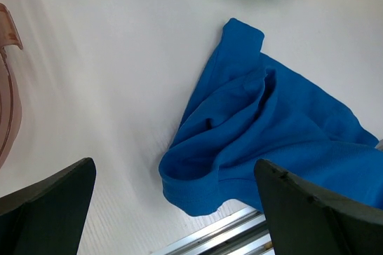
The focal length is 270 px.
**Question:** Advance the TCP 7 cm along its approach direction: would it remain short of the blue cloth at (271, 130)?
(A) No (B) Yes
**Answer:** (B) Yes

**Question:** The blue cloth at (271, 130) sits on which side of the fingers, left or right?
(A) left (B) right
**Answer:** (B) right

